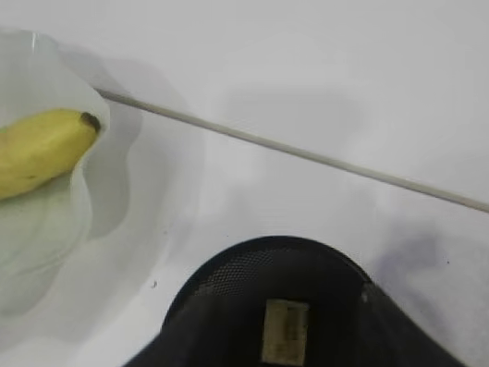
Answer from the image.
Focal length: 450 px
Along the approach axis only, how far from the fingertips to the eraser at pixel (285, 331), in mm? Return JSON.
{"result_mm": 88}
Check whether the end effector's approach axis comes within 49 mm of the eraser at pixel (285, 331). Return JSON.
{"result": false}
